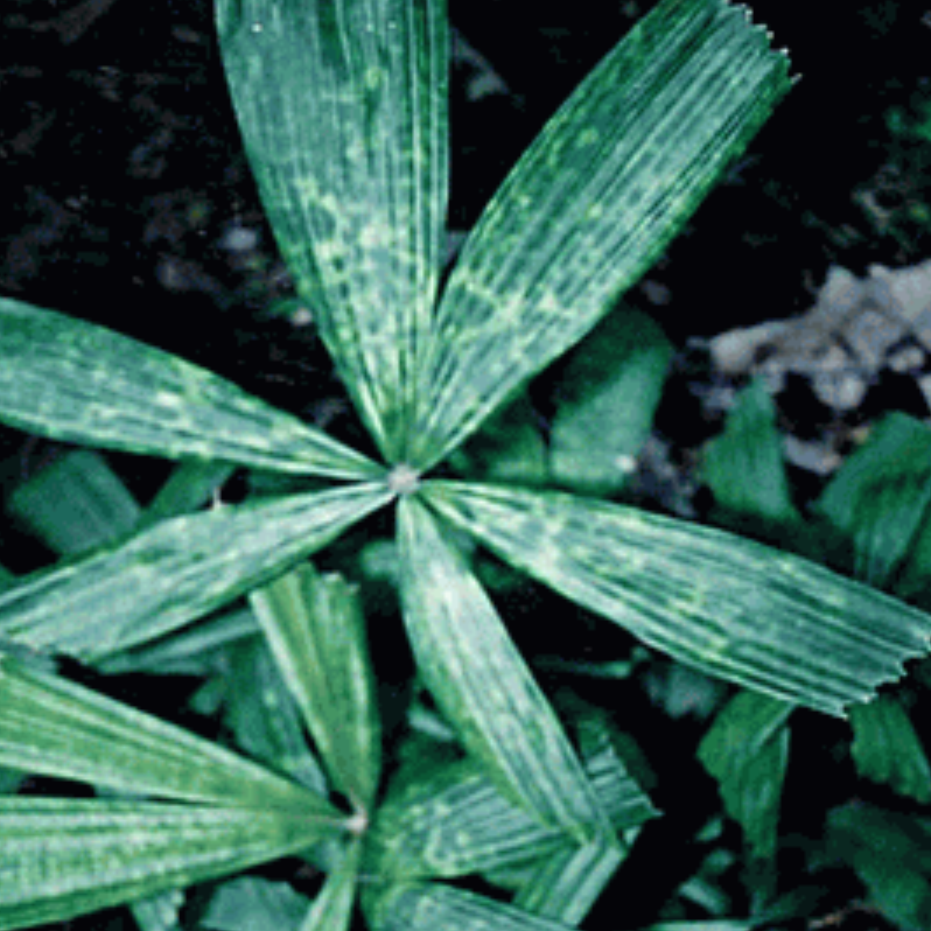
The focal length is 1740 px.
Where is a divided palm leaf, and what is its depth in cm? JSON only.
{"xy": [418, 355], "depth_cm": 80.5}
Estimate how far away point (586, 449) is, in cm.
96.0
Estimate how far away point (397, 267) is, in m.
0.800
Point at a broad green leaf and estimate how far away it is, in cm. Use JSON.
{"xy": [348, 127], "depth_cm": 78.6}
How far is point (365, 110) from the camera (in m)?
0.784
